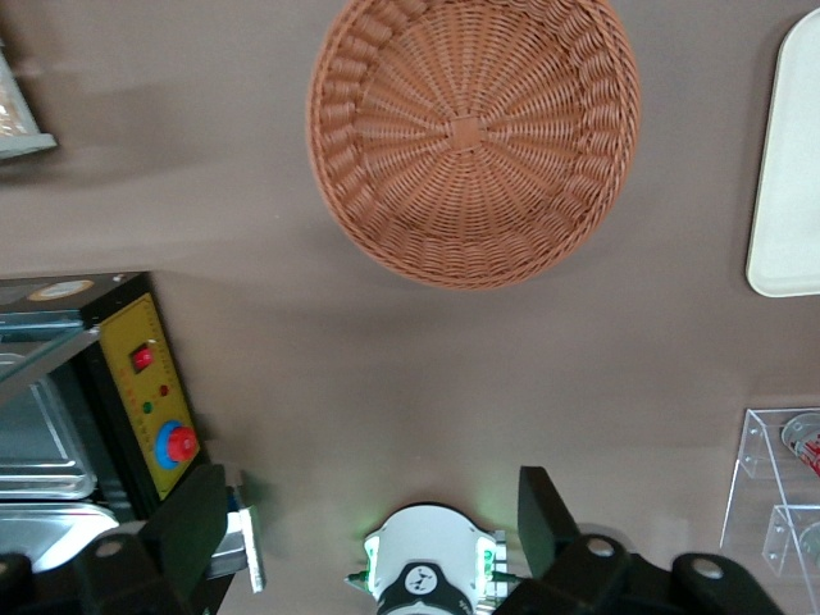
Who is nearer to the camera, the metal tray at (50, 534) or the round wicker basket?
round wicker basket
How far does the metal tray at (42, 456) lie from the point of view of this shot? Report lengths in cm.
56
